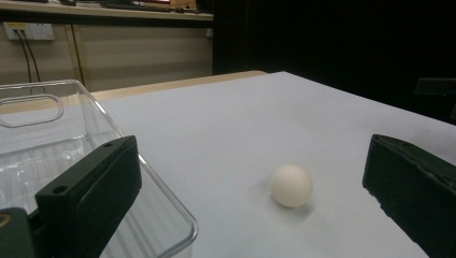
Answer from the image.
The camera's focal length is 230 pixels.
Q1. Where along the depth axis is the tray, counting from the camera?
A1. 27.6 centimetres

Q2. The white ball: how wide?
A2. 3.7 centimetres

Q3. What is the depth value of the white ball?
A3. 20.9 centimetres

